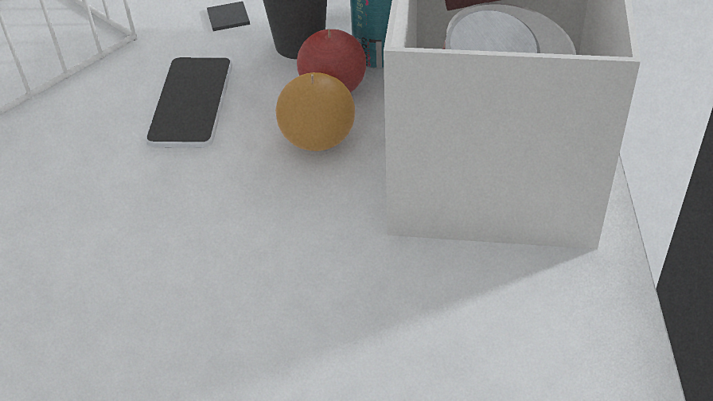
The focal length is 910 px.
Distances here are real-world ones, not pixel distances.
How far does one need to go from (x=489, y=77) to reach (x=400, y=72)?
0.236 ft

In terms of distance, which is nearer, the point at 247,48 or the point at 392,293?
the point at 392,293

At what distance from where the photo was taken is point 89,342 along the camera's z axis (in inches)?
31.80

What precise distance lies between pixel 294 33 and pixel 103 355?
445 millimetres

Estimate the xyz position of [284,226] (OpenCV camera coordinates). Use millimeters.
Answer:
(-71, 26, 897)

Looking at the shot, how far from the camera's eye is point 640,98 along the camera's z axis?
2.47m

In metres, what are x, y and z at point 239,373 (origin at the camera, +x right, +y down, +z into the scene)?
(-0.100, 0.148, 0.779)

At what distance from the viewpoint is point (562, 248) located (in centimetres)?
86.3

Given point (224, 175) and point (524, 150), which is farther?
point (224, 175)

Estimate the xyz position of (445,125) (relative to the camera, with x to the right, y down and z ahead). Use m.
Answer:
(0.076, -0.064, 0.775)

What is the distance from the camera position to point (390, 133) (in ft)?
2.59

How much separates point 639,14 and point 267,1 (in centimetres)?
198.5

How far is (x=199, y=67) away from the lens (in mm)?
1070

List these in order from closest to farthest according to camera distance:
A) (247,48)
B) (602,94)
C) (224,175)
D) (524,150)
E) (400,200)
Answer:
(602,94), (524,150), (400,200), (224,175), (247,48)

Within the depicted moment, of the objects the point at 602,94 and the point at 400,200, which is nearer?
the point at 602,94

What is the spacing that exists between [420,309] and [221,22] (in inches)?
19.94

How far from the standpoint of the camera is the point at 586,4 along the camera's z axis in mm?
1010

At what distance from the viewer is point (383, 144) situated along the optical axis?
0.98m

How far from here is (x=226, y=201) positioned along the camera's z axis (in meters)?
0.92

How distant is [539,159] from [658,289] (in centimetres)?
106.8

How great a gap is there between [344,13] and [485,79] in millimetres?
455

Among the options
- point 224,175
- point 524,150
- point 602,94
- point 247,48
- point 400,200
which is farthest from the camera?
point 247,48

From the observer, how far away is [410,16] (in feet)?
3.08
